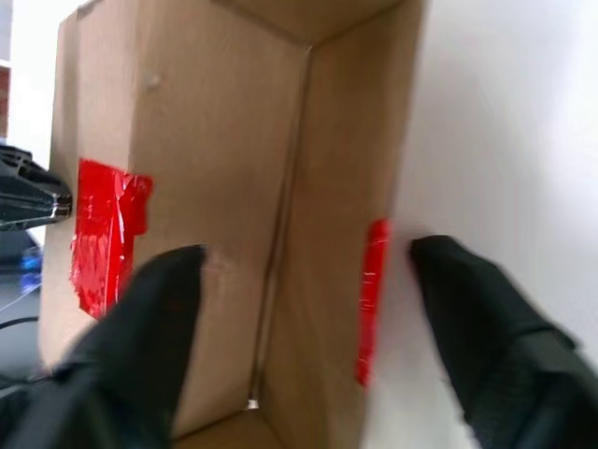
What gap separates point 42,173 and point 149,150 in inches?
2.69

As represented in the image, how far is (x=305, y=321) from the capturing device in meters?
0.130

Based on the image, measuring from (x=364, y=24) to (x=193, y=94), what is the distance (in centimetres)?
5.5

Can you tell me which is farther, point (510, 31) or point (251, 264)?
point (251, 264)

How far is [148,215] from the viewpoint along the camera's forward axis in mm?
101

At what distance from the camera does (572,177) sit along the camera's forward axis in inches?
3.42

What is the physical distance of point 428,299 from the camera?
8.9 cm

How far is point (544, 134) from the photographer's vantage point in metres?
0.091

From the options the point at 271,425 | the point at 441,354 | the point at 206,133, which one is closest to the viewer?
the point at 441,354

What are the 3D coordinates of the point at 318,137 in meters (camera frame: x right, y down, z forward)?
(0.009, -0.029, 0.130)

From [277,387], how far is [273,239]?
0.189ft

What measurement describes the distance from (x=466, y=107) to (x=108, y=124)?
102 millimetres

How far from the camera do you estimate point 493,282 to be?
71 mm

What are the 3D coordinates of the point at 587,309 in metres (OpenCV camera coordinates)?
(0.068, 0.020, 0.083)

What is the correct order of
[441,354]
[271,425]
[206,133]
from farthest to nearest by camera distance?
[271,425] → [206,133] → [441,354]

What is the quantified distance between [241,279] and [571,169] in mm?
103

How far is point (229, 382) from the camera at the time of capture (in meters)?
0.141

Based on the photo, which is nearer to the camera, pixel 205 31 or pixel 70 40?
pixel 205 31

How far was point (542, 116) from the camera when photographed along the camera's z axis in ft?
0.299

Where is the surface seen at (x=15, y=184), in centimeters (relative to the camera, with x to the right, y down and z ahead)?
(-9.9, -1.3, 12.9)

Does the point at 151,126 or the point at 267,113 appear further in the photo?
the point at 267,113

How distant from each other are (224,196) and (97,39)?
6.2 cm

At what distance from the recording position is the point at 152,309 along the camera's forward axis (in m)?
0.066
